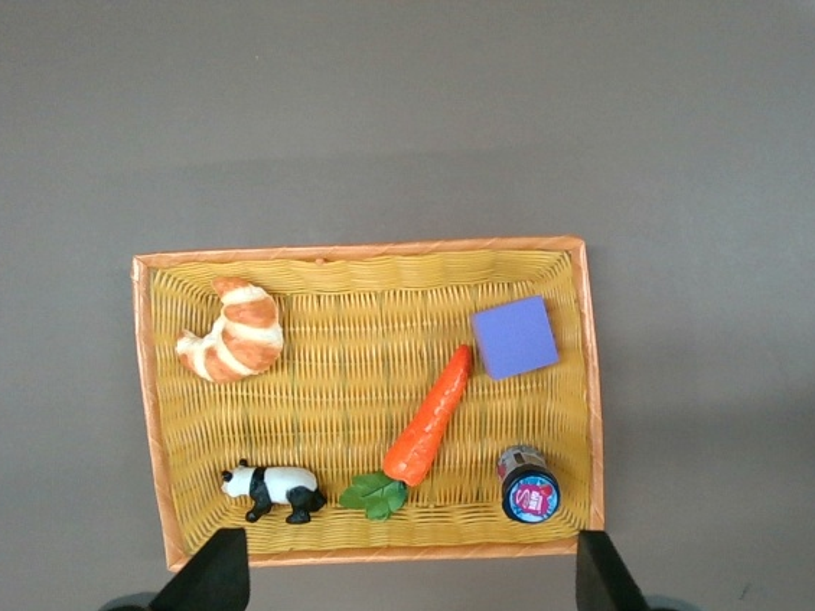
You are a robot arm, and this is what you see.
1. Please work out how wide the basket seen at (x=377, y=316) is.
Approximately 0.278 meters.
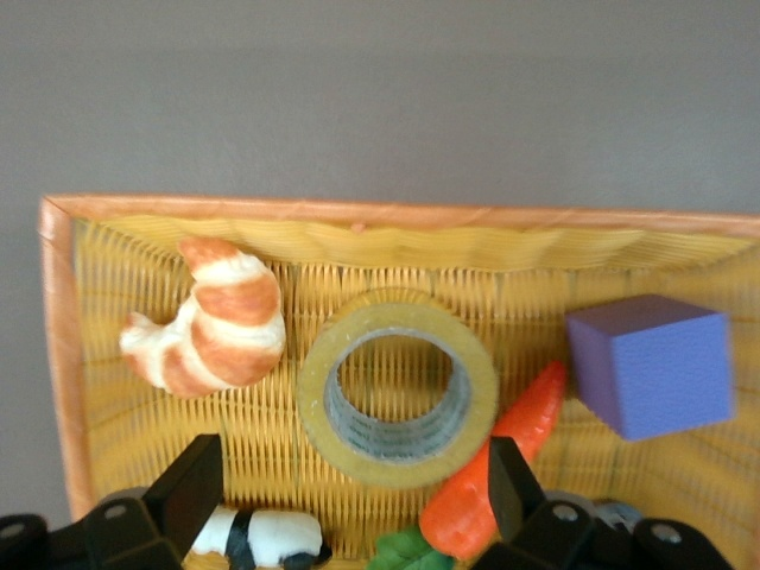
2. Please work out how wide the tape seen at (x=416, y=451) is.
Approximately 0.112 meters.
